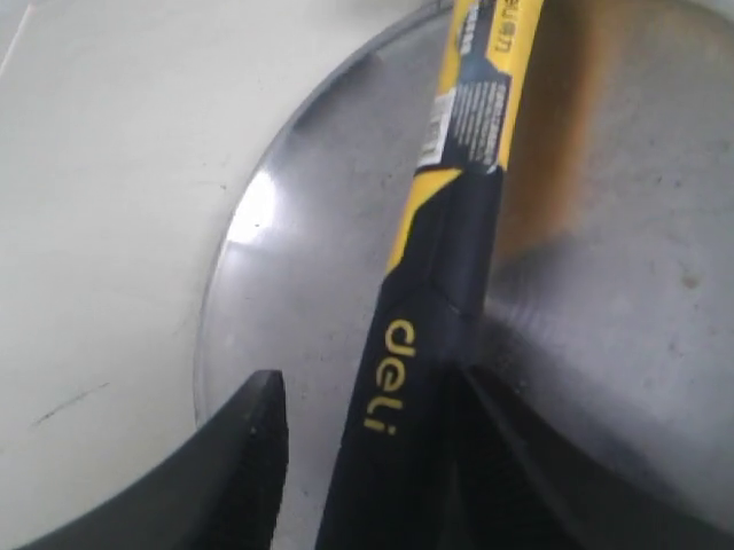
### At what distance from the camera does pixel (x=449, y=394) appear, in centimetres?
Around 11.8cm.

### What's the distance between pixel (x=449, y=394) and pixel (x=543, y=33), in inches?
Close to 4.5in.

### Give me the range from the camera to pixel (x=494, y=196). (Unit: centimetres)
I'd say 13.4cm.

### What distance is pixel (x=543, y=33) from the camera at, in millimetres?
171mm or so.

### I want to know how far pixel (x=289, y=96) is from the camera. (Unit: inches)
I'd estimate 10.4in.

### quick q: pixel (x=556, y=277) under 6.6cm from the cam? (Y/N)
N.

